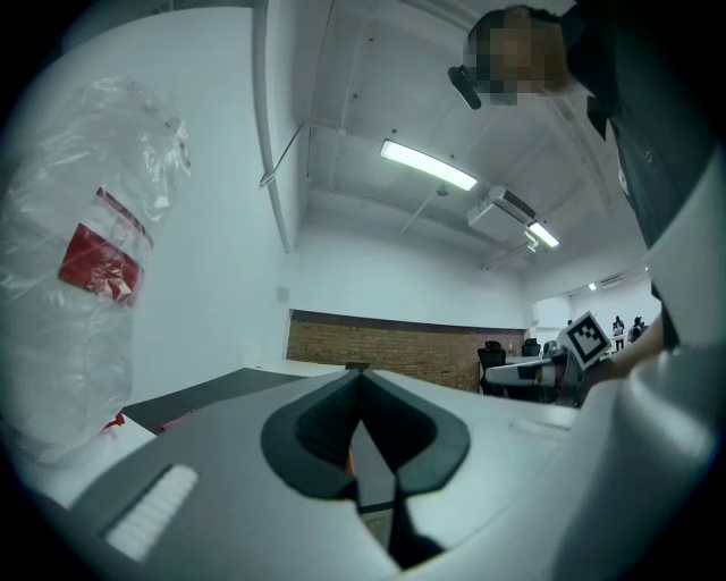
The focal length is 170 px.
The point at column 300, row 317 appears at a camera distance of 210 cm.
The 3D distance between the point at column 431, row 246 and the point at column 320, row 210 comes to 190 cm.
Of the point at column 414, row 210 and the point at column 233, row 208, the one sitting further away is the point at column 414, row 210.
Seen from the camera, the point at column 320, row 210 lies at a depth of 245 cm.
